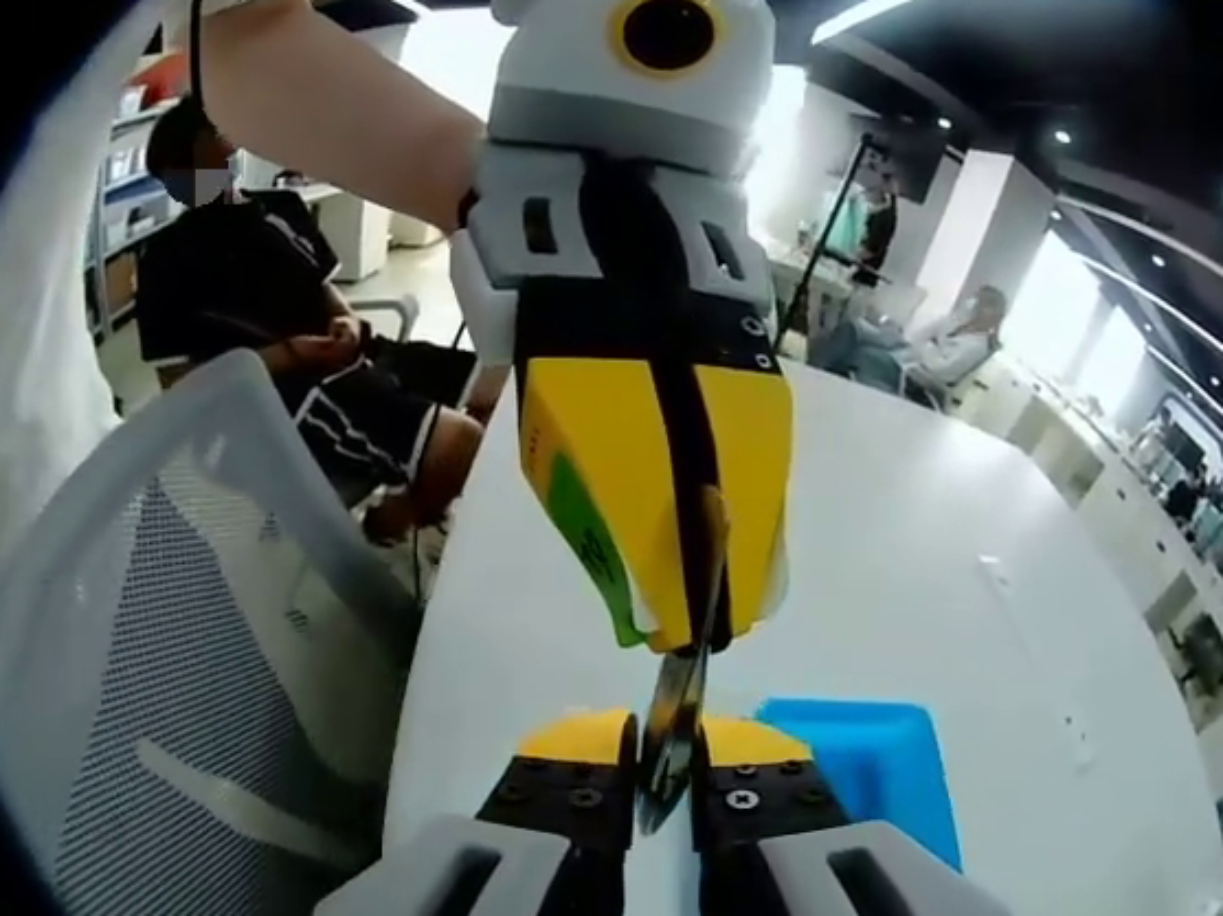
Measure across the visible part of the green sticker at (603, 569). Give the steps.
Real size ~ 3.0 cm
Opposite edges: (551, 470), (641, 642)
Apparent size = sqrt((641 - 551)**2 + (642 - 470)**2) = 194 px
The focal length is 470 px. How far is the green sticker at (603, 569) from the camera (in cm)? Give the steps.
Depth = focal length * real size / apparent size = 470 * 3.0 / 194 = 7.3 cm
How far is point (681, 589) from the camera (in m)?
0.07
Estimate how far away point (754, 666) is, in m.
0.29
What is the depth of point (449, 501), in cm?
69.8
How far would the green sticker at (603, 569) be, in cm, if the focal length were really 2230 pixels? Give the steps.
Depth = focal length * real size / apparent size = 2230 * 3.0 / 194 = 34.5 cm
